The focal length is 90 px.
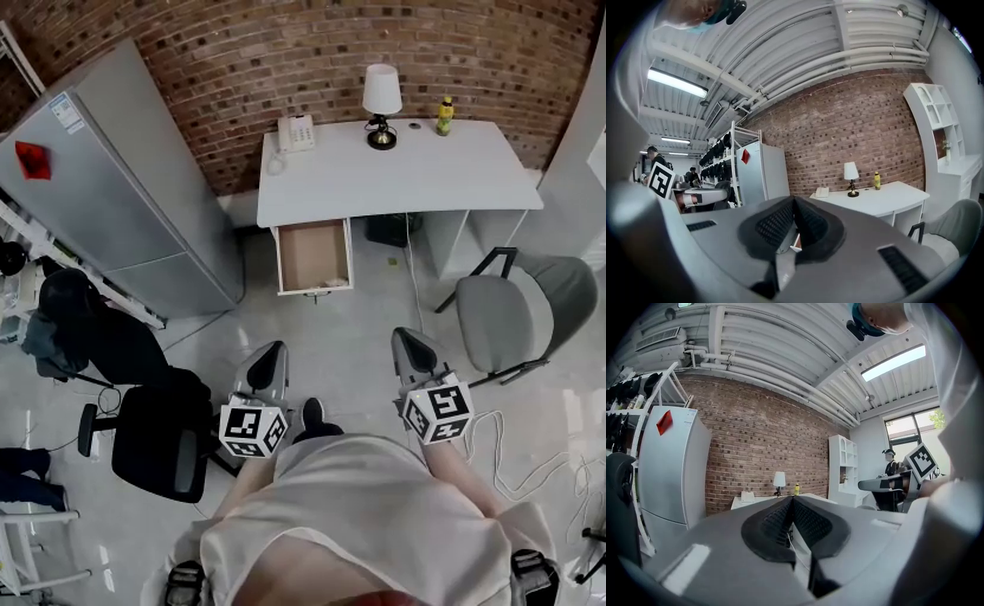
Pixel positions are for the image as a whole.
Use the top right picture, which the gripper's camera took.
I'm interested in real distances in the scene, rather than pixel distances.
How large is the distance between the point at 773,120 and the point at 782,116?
221mm

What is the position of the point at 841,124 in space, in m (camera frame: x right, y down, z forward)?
(0.641, -0.372, 1.180)

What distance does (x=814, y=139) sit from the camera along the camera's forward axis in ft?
4.369

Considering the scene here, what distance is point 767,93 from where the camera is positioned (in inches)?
59.21

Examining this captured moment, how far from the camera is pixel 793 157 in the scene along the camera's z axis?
144.8cm

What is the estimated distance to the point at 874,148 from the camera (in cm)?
96.9

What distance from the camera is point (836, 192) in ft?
3.543

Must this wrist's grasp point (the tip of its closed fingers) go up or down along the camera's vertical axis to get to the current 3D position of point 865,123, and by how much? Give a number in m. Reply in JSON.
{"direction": "up", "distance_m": 0.430}

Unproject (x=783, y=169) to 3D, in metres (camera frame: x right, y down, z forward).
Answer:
(-0.203, 0.283, 1.336)

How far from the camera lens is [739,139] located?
1.659 metres

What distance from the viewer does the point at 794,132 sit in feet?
4.868

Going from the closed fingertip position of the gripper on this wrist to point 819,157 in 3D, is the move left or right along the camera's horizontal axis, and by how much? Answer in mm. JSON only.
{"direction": "right", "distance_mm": 330}

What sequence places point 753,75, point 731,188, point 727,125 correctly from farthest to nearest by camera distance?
point 727,125, point 753,75, point 731,188

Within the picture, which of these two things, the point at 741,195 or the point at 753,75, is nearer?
the point at 741,195

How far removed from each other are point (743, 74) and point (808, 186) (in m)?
2.372

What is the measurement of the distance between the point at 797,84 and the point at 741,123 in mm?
1788

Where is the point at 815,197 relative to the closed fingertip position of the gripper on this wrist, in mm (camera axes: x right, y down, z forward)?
(238, 524, 921)

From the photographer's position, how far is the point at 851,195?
0.850 m

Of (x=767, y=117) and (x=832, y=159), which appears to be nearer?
(x=832, y=159)

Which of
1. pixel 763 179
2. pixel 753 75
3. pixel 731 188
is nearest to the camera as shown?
pixel 763 179

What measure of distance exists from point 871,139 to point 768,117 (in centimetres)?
186.7

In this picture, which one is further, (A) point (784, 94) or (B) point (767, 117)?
(B) point (767, 117)

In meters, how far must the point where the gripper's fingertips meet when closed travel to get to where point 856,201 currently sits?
0.957

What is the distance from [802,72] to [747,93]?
116.4cm

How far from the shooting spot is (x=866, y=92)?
1.029 metres

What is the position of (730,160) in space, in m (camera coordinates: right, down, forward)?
(-1.023, 0.139, 1.184)

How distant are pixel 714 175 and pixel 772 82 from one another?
1871 millimetres
